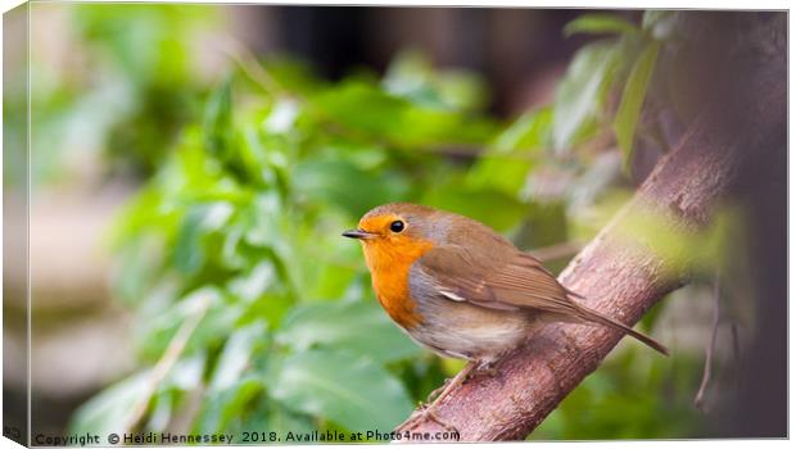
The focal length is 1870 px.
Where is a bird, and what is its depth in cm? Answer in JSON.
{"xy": [464, 285], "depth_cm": 73.3}
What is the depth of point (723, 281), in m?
0.78
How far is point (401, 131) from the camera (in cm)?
93.0
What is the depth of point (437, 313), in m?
0.73
